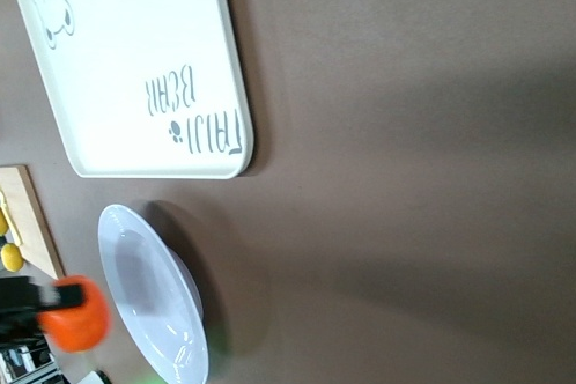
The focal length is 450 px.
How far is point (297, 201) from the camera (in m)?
0.29
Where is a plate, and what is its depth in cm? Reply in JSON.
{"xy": [150, 282], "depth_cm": 52.1}
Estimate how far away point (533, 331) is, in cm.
20.1
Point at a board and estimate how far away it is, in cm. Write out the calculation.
Pixel: (14, 181)
Endpoints: (7, 166), (48, 274)
Apparent span = sqrt((48 - 7)^2 + (274 - 166)^2) = 116 px
Actual span ≈ 23.9 cm
Depth = focal length * actual span / apparent span = 450 * 23.9 / 116 = 92.7 cm
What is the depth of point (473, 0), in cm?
17.5
